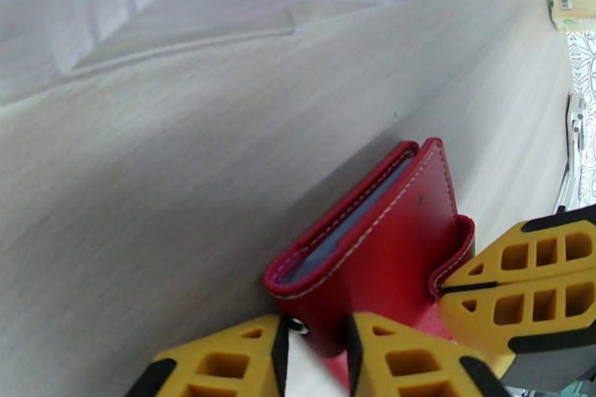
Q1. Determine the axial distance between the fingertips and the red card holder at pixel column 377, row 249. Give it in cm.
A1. 1.3 cm

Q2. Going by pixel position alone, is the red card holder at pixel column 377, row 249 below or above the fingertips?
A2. Above

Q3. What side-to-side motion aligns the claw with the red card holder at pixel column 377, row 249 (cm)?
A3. Right 1.7 cm

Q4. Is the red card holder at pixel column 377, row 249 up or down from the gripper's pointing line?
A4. Up

